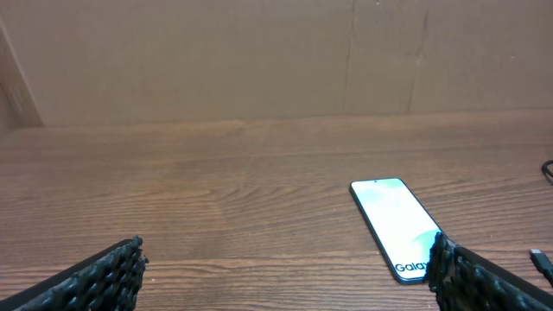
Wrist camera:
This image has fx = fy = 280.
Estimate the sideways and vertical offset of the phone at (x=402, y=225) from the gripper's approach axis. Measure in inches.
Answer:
right: 5.6 inches / down: 5.4 inches
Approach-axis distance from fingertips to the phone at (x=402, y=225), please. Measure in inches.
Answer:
7.1 inches
